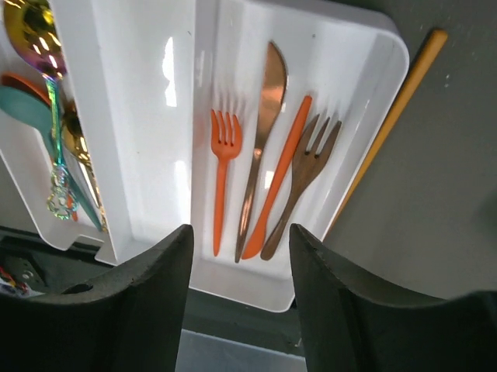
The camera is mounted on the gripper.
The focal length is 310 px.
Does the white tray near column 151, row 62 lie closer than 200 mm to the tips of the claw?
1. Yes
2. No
1
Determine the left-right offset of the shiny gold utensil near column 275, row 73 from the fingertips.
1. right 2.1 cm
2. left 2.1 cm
1
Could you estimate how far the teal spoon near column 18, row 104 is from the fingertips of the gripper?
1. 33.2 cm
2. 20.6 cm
2
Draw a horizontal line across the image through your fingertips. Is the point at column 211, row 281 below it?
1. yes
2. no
1
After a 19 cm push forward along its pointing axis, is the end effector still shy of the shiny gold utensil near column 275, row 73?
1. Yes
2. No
2
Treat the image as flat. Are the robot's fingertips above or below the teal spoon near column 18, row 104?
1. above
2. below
2
